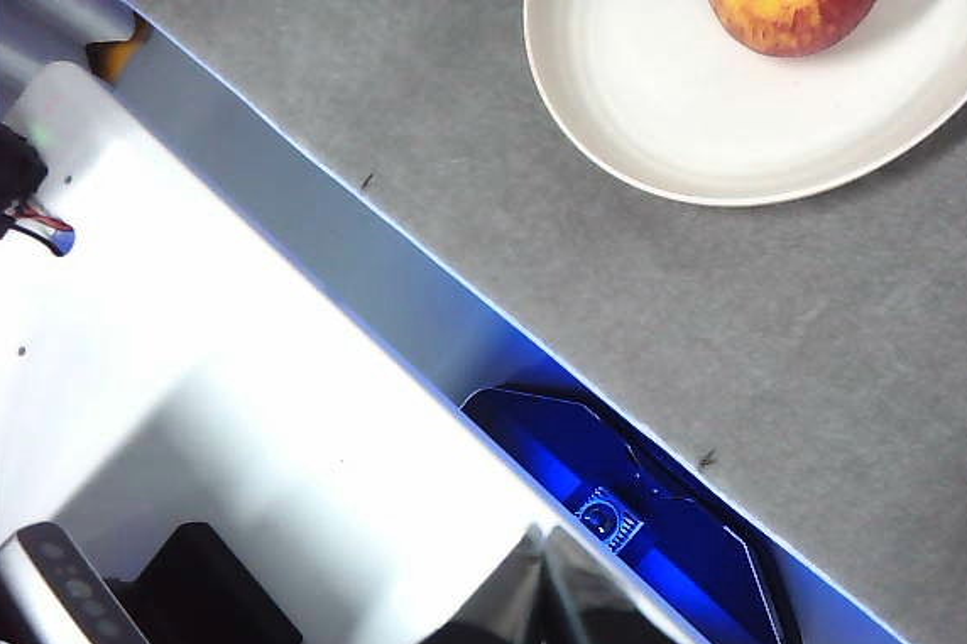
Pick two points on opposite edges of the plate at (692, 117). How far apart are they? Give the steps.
Real size ~ 16.6 cm
Opposite edges: (545, 103), (964, 103)
Size in pixels = 964 - 545 = 419 px
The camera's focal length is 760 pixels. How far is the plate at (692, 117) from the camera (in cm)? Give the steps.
Depth = focal length * real size / size in pixels = 760 * 16.6 / 419 = 30.1 cm
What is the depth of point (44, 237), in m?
0.453
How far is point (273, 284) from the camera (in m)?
0.395
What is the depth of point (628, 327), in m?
0.335
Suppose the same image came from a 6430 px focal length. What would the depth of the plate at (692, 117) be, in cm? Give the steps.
Depth = focal length * real size / size in pixels = 6430 * 16.6 / 419 = 254.7 cm
